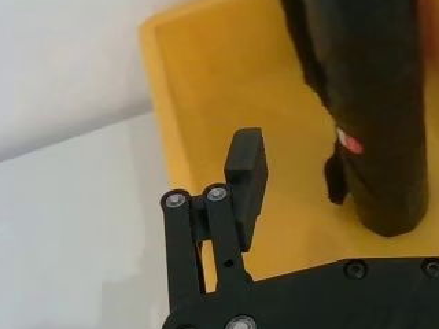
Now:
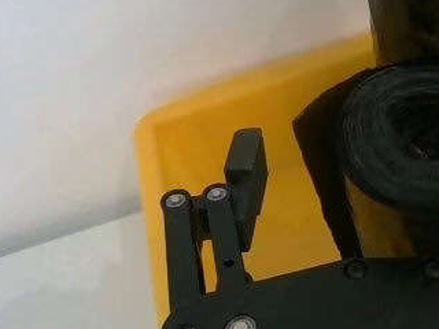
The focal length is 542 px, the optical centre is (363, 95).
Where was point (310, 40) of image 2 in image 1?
out of view
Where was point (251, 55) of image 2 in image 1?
out of view
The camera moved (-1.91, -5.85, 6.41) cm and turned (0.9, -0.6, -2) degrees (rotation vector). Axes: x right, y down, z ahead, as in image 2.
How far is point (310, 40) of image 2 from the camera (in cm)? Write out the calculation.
Same point in image 1: out of view, so can't triangulate
Estimated depth ~ 30.8 cm
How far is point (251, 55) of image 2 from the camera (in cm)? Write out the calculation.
Same point in image 1: out of view, so can't triangulate
Estimated depth ~ 30.0 cm
